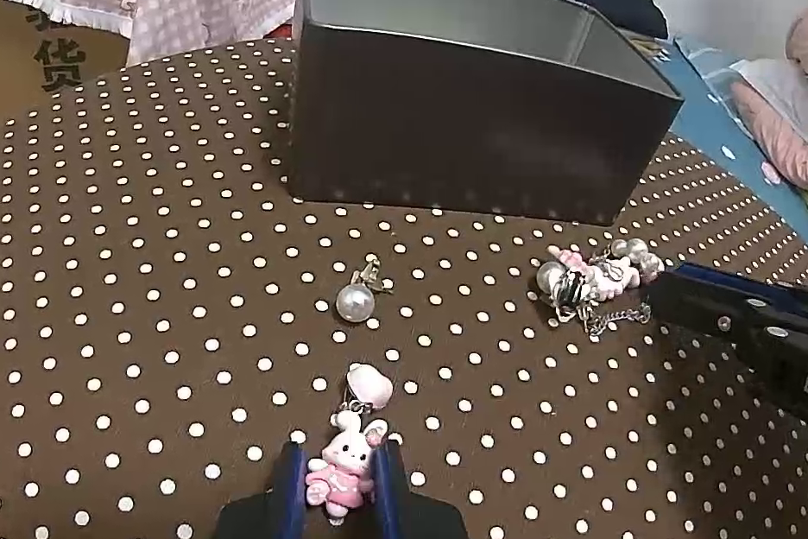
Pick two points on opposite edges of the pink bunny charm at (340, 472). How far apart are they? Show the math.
Physical span ≈ 2.7 cm
Opposite edges: (328, 515), (359, 413)
Span in the image = √((359 - 328)² + (515 - 413)²) = 107 px
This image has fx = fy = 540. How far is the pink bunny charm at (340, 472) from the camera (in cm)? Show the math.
Depth = focal length × physical span / span in the image = 540 × 2.7 / 107 = 13.6 cm
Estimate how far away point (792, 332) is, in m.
0.114
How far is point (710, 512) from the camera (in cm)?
13.6
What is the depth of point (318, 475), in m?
0.125
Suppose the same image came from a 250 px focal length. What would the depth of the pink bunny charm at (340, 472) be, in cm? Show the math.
Depth = focal length × physical span / span in the image = 250 × 2.7 / 107 = 6.3 cm
